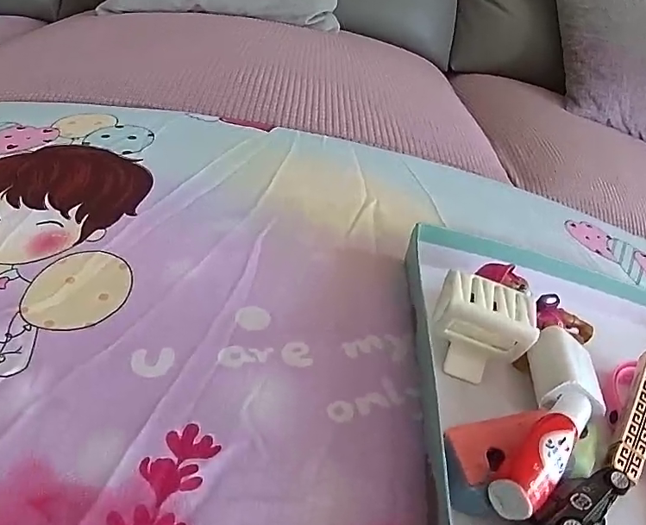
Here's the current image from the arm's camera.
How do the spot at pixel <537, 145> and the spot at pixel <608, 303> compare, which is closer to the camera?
the spot at pixel <608, 303>
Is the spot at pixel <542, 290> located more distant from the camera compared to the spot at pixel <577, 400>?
yes
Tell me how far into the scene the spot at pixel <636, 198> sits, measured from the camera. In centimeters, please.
approximately 61.0 cm
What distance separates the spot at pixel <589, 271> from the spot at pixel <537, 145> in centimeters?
approximately 38.1 cm
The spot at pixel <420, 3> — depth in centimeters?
approximately 96.5 cm
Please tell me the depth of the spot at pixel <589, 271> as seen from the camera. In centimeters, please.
approximately 35.4 cm
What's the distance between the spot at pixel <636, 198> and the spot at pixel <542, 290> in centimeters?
approximately 37.8 cm
